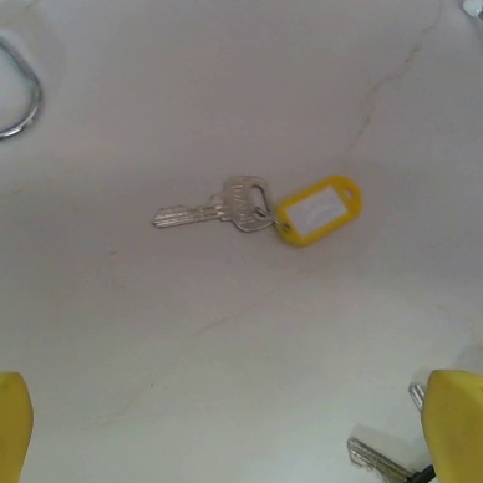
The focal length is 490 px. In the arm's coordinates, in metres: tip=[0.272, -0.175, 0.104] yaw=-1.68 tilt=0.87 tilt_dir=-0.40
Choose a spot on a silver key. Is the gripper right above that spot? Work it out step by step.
Silver key: at (233, 206)
Going straight down, the gripper lands at: (145, 402)
Gap right in the picture ≈ 0.034 m
Gap up in the picture ≈ 0.078 m
Picture right, in the arm's axes = (cos(yaw), sin(yaw)) = (cos(-1.68), sin(-1.68)) = (-0.109, -0.994)
Picture up, in the arm's axes = (-sin(yaw), cos(yaw)) = (0.994, -0.109)
Move = gap right × picture right + gap up × picture up = 0.034 × (-0.109, -0.994) + 0.078 × (0.994, -0.109) = (0.074, -0.042) m
New position = tip + move = (0.272, -0.175) + (0.074, -0.042) = (0.346, -0.217) m
Length of the move = √(0.074² + (-0.042)²) = 0.085 m
Lined up (within 0.02 m)? 0.085 ≥ 0.02, so no
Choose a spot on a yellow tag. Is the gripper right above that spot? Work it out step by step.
Yellow tag: at (308, 215)
Going straight down, the gripper lands at: (145, 402)
Gap right in the picture ≈ 0.068 m
Gap up in the picture ≈ 0.077 m
Picture right, in the arm's axes = (cos(yaw), sin(yaw)) = (cos(-1.68), sin(-1.68)) = (-0.109, -0.994)
Picture up, in the arm's axes = (-sin(yaw), cos(yaw)) = (0.994, -0.109)
Move = gap right × picture right + gap up × picture up = 0.068 × (-0.109, -0.994) + 0.077 × (0.994, -0.109) = (0.069, -0.076) m
New position = tip + move = (0.272, -0.175) + (0.069, -0.076) = (0.341, -0.251) m
Length of the move = √(0.069² + (-0.076)²) = 0.103 m
Lined up (within 0.02 m)? 0.103 ≥ 0.02, so no
